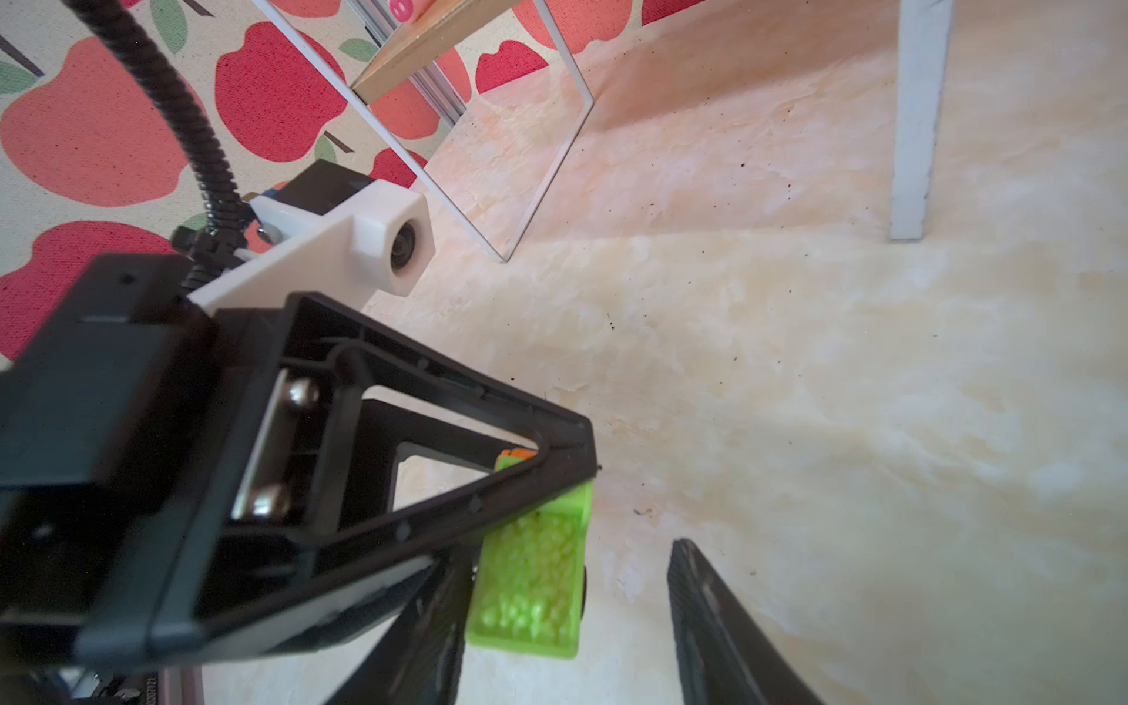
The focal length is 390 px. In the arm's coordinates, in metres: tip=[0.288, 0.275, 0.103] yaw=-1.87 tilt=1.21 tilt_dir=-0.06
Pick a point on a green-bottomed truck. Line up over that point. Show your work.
Green-bottomed truck: pixel (529, 586)
Spot straight below the gripper: (690, 612)
Error right in the image ≈ -0.008 m
Error up in the image ≈ -0.005 m (as if seen from straight overhead; perspective puts the point's pixel above the landing spot)
Image right, in the arm's axes = (cos(yaw), sin(yaw)) = (cos(-1.87), sin(-1.87)) = (-0.295, -0.956)
Image up, in the arm's axes = (-sin(yaw), cos(yaw)) = (0.956, -0.295)
Move = error right · image right + error up · image up = -0.008 · (-0.295, -0.956) + (-0.005) · (0.956, -0.295) = (-0.002, 0.009) m
New position = tip + move = (0.288, 0.275) + (-0.002, 0.009) = (0.286, 0.284) m
Length of the move = √((-0.002)² + 0.009²) = 0.009 m
Already lined up (within 0.02 m)? 0.009 < 0.02, so yes
